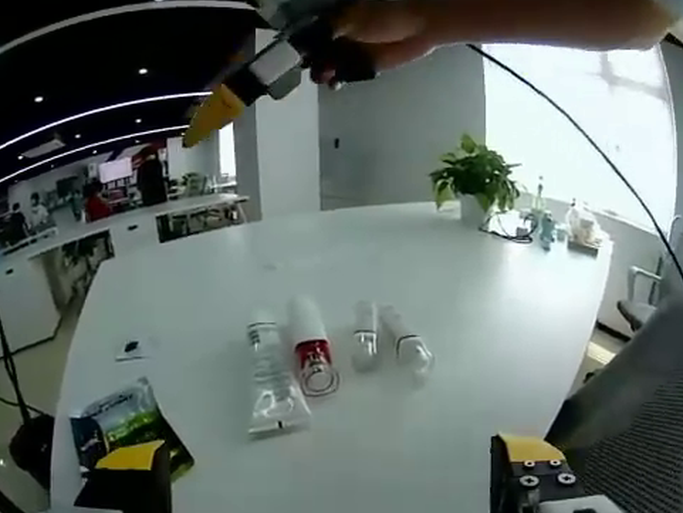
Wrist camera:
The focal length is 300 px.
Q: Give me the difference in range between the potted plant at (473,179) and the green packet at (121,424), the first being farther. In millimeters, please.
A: 857 mm.
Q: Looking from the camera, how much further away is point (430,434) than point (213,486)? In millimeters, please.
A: 57 mm.
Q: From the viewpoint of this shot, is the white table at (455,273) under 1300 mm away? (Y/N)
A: Y.
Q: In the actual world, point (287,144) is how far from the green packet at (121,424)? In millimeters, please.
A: 2845 mm.
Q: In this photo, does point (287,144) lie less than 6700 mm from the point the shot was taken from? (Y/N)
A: Y.
